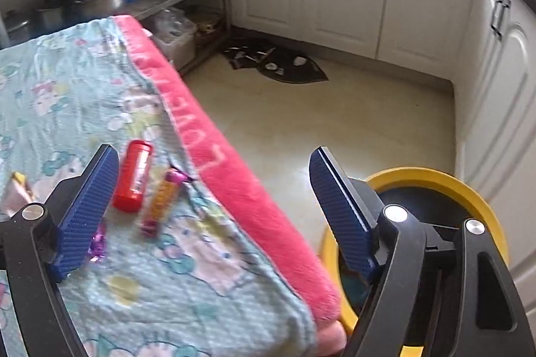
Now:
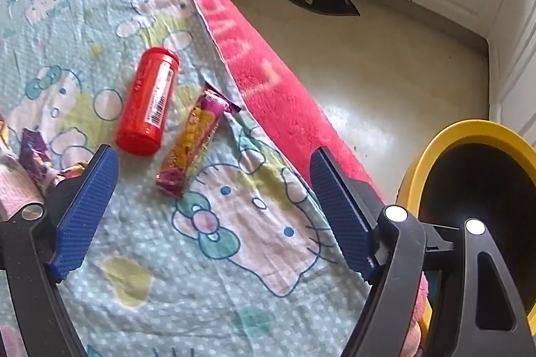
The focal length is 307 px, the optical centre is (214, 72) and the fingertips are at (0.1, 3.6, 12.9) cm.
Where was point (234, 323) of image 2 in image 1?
[193, 313]
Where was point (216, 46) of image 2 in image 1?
[180, 136]
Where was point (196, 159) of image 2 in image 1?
[165, 212]
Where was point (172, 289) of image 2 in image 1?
[153, 293]
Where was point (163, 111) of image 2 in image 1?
[143, 183]
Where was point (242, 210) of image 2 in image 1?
[197, 243]
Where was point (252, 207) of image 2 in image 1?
[202, 241]
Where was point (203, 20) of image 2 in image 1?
[170, 116]
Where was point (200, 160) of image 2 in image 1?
[168, 213]
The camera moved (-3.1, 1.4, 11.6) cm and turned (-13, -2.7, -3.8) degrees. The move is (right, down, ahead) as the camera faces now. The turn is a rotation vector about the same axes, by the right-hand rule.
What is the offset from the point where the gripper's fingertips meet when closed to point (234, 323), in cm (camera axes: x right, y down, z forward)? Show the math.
In image 1: (193, 313)
Lens distortion: too large to triangulate
Depth ~ 12.8 cm
Right of the camera ~ 1.1 cm
Down from the camera ~ 14.1 cm
From the fingertips = (right, down, depth) - fingertips = (1.1, 14.1, 12.8) - (0.1, 3.6, 12.9) = (1.0, 10.5, -0.1) cm
Would closing now pinch that exact spot? no
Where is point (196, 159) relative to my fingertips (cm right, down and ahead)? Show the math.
In image 1: (165, 212)
Lens distortion: too large to triangulate
Depth ~ 19.2 cm
Right of the camera ~ -1.1 cm
Down from the camera ~ 5.6 cm
From the fingertips = (right, down, depth) - fingertips = (-1.1, 5.6, 19.2) - (0.1, 3.6, 12.9) = (-1.2, 2.0, 6.3) cm
Would closing now pinch that exact spot? no
